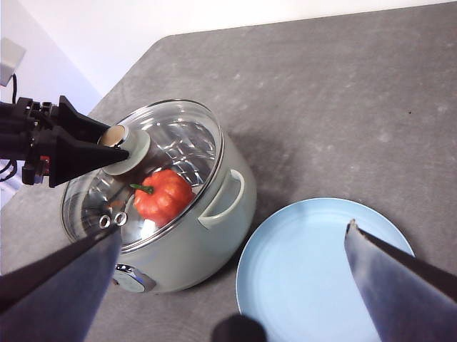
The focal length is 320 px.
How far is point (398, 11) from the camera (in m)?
0.629
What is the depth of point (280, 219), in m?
0.429
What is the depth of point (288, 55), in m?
0.688
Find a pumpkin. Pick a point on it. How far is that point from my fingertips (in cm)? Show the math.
Where the fingertips would meet: pixel (233, 232), depth ~ 13.4 cm
Pumpkin: pixel (163, 196), depth ~ 42.2 cm
Forward = object depth - fingertip depth = 42.2 - 13.4 = 28.8 cm
Right of the fingertips ~ -9.3 cm
Down from the fingertips ~ 0.9 cm
Straight-line distance = sqrt(forward**2 + right**2 + down**2) = sqrt(28.8**2 + (-9.3)**2 + 0.9**2) = 30.3 cm
